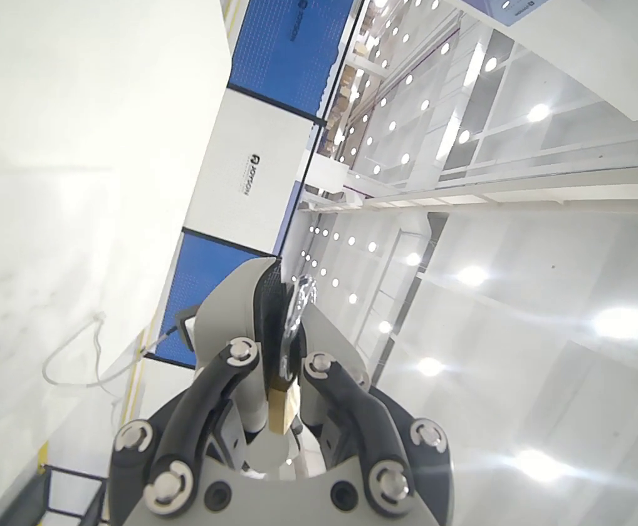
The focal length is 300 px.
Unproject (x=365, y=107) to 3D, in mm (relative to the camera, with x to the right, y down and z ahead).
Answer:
(1815, -6190, 12566)

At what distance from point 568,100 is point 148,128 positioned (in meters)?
9.55

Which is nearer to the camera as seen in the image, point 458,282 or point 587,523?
point 587,523

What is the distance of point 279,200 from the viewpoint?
309.2 centimetres

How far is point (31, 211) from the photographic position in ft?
0.59

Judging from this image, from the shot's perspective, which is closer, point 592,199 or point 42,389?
point 42,389

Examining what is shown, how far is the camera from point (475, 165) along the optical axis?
29.320 ft

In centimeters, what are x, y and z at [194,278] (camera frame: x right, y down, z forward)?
(-134.2, 16.7, 312.4)

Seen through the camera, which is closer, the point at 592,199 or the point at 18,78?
the point at 18,78

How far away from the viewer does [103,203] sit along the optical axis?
0.27 m

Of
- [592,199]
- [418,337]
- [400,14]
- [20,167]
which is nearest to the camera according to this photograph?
[20,167]

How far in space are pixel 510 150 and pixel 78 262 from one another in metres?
9.92

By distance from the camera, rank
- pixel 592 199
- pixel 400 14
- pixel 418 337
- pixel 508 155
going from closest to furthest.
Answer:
pixel 592 199 < pixel 508 155 < pixel 418 337 < pixel 400 14

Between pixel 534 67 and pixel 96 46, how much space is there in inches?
423.42

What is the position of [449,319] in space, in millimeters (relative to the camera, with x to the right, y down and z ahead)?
(3716, 1629, 8804)

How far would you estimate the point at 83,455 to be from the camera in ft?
7.24

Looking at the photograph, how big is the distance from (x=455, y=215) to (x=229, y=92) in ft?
27.98

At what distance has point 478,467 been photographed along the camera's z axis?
670.1cm

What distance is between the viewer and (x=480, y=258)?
8.61 meters

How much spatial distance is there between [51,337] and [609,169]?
310.45 inches

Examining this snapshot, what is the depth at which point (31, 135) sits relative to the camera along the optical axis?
162 millimetres

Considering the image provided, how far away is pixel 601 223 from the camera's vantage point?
244.88 inches

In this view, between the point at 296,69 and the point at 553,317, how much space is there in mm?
7015
